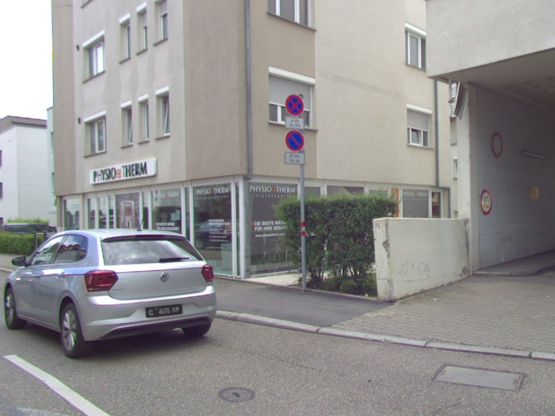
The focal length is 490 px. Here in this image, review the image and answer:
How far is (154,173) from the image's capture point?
15.3 m

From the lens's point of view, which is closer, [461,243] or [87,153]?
[461,243]

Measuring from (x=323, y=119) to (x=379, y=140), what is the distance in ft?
8.54

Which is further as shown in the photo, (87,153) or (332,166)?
(87,153)

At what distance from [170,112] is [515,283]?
10.4 meters

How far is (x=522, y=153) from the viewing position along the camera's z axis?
450 inches

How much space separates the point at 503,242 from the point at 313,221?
456 centimetres

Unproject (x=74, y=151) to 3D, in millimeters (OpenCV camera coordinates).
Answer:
(-7833, -2141, 20483)

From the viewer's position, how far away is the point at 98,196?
63.1 ft

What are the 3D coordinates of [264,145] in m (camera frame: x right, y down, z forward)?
(-0.31, -1.52, 12.53)

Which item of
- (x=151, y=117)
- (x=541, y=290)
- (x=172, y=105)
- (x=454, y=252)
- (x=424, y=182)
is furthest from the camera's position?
(x=424, y=182)

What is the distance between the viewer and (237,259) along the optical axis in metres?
5.85

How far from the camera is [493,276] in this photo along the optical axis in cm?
945

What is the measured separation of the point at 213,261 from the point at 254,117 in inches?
291

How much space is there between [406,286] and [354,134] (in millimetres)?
7366

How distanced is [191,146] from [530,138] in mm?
8987

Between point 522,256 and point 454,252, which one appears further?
point 522,256

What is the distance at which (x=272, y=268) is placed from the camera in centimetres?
1443

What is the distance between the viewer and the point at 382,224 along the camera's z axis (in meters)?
8.12

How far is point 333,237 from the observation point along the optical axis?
353 inches

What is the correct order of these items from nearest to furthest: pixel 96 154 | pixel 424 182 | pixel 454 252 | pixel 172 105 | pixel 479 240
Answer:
pixel 454 252 → pixel 479 240 → pixel 172 105 → pixel 424 182 → pixel 96 154

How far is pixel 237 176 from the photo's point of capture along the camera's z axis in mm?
12408

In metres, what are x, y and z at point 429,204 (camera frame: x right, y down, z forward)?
(5.62, -0.14, 17.62)
